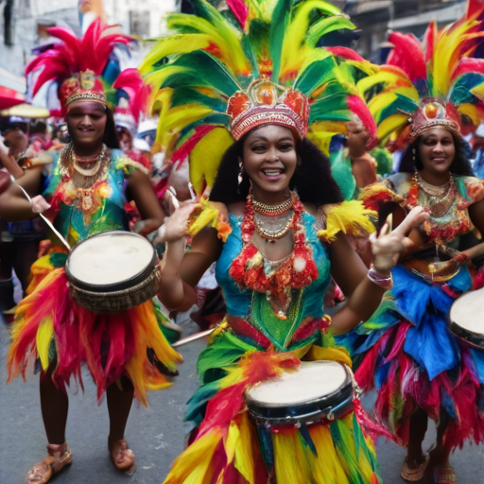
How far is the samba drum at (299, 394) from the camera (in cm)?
272.5
